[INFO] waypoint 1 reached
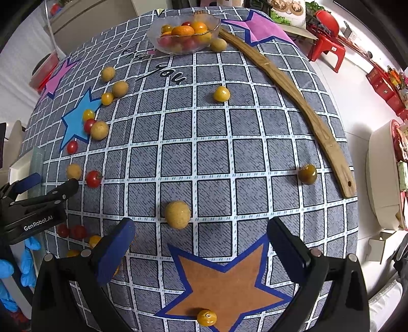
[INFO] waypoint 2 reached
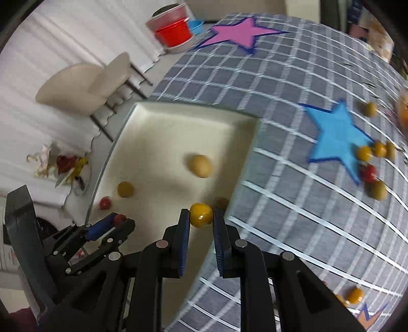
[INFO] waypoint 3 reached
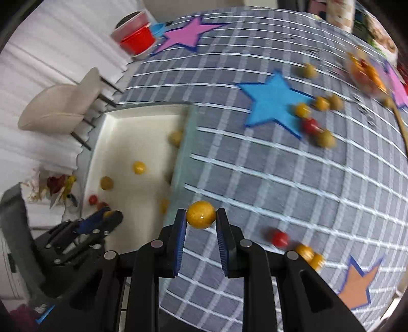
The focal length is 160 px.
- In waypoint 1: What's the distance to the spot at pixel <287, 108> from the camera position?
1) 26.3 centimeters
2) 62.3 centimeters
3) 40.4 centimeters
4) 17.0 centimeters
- 4
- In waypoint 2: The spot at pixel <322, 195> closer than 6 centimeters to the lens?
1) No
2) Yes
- 1
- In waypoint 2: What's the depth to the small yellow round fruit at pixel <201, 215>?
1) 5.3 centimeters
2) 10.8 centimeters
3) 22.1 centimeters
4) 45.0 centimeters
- 2
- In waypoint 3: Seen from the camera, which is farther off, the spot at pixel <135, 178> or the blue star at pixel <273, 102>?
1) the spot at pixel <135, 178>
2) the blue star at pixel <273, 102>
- 1
